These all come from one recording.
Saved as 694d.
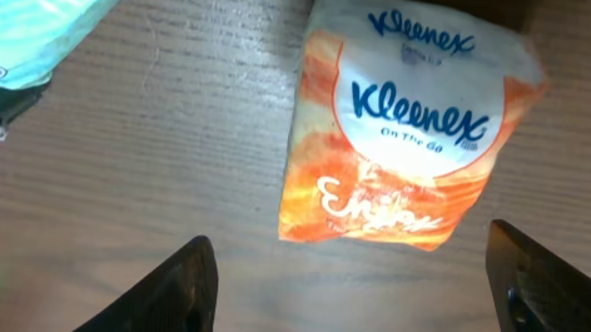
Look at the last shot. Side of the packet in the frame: right.
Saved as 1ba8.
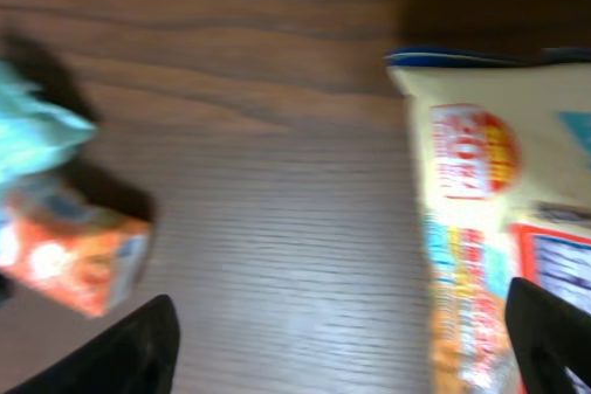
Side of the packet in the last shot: left.
